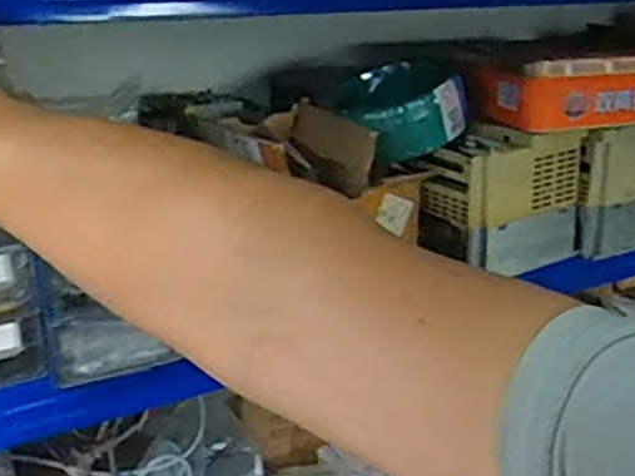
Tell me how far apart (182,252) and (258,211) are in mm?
37

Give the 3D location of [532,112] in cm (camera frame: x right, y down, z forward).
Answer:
(20.9, -12.2, 76.7)

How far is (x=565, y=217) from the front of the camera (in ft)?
2.639

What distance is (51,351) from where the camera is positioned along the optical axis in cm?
59.3

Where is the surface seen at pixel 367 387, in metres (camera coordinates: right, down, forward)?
(0.017, 0.051, 0.271)

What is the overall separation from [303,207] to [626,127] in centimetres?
59.8

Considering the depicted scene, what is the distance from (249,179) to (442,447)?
5.09 inches

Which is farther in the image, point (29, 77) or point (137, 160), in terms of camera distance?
point (29, 77)

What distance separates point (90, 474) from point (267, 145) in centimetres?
40.9

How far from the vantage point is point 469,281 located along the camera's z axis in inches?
11.51

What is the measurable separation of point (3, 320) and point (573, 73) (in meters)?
0.552

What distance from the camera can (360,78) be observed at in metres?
0.878

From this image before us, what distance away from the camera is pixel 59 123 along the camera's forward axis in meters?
0.372

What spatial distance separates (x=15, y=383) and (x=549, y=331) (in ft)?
1.474

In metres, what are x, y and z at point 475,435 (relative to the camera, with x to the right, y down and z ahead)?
(0.051, 0.064, 0.255)

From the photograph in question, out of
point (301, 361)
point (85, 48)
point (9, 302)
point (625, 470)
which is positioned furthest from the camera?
point (85, 48)

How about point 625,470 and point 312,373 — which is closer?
point 625,470

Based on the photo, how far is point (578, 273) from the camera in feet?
2.851

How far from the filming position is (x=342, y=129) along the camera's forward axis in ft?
2.436

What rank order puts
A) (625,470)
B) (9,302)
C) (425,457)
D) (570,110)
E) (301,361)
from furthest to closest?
(570,110) > (9,302) > (301,361) > (425,457) > (625,470)

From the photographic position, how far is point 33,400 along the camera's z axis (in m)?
0.604

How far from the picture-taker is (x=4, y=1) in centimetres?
52.2

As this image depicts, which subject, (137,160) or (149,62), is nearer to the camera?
(137,160)
